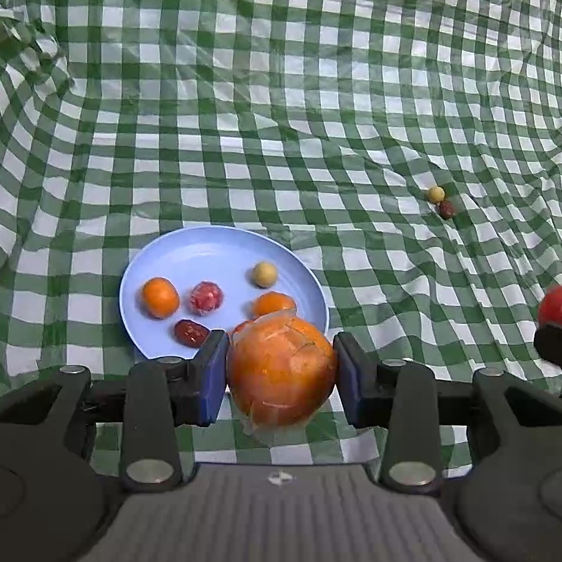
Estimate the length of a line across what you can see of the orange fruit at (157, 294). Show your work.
True size ≈ 3.8 cm
Endpoints: (148, 280), (171, 314)
Size in the image = √((171 - 148)² + (314 - 280)²) = 41 px
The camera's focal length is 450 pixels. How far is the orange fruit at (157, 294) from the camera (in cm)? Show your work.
Depth = focal length × true size / size in the image = 450 × 3.8 / 41 = 41.7 cm
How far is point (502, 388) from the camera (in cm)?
8.5
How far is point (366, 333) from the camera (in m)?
0.446
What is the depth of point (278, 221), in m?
0.565
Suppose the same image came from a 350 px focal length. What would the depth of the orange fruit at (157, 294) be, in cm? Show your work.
Depth = focal length × true size / size in the image = 350 × 3.8 / 41 = 32.4 cm
